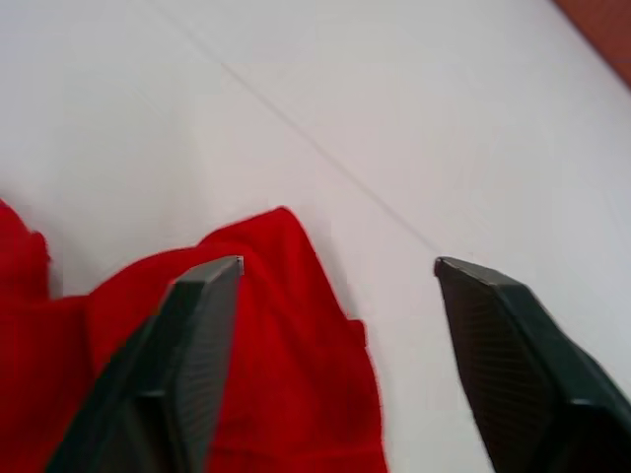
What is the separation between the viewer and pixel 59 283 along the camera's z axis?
0.131 m

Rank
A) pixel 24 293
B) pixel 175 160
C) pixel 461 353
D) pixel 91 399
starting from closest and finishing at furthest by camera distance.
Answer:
pixel 91 399 → pixel 461 353 → pixel 24 293 → pixel 175 160

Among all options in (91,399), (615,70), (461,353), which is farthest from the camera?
(615,70)

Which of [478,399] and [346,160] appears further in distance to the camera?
[346,160]

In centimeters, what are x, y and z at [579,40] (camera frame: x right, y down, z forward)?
(20.4, -15.0, 30.0)

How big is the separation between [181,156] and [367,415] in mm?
134

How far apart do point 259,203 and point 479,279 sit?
112 mm

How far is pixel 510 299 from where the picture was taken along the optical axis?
0.227ft

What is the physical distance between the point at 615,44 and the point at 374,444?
1.068 ft

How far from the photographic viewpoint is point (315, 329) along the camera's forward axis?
5.72 inches

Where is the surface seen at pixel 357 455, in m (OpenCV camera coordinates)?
(0.013, 0.069, 0.120)

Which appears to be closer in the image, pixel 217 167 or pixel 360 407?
pixel 360 407

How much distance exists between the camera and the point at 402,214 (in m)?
0.184

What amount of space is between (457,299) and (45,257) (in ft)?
0.438

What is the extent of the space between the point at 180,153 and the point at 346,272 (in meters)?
0.094

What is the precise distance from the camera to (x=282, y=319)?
0.144 metres

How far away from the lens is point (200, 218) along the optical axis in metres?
0.161

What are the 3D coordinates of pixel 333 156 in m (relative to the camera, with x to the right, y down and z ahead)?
(0.008, -0.039, 0.196)

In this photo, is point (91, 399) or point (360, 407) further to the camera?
point (360, 407)

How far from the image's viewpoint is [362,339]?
14.4 cm

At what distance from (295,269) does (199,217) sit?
4.6 cm

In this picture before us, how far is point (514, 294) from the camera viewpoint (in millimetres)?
71

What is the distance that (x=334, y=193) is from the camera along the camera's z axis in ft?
0.600
